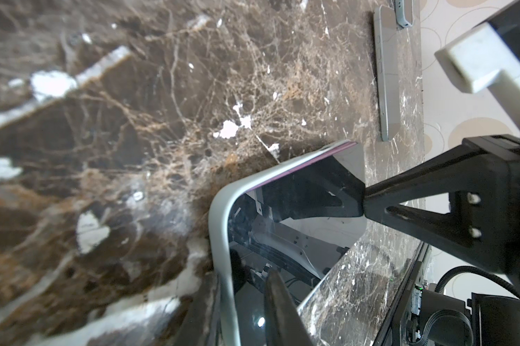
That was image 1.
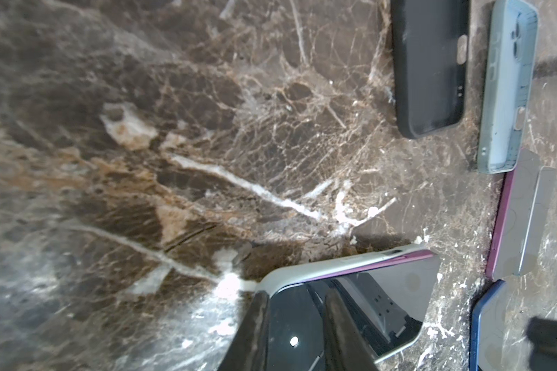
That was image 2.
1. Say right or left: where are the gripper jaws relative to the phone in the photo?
left
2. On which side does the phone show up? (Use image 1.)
right
